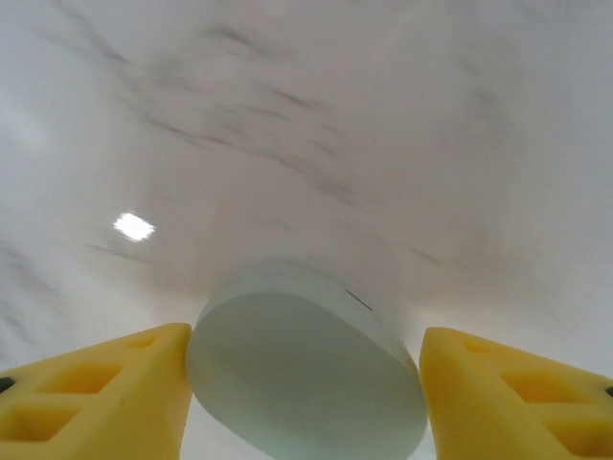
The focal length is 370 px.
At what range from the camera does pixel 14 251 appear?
0.100 m

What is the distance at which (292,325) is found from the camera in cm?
7.9

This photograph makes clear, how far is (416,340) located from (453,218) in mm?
36

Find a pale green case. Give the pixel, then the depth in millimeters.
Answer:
(306,379), 82 millimeters

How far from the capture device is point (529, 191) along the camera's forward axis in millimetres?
91

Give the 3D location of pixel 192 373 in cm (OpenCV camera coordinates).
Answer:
(-2.5, 3.3, 8.5)

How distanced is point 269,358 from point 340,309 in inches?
0.74

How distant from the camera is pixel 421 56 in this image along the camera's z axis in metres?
0.083

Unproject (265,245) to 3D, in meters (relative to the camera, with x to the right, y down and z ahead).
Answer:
(-0.010, 0.004, 0.097)

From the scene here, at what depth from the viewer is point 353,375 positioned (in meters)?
0.082

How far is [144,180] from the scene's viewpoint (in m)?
0.093

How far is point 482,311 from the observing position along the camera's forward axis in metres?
0.101

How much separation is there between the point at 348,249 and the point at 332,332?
0.081 ft

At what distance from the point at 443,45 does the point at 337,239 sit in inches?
1.99

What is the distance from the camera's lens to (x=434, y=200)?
9.2cm
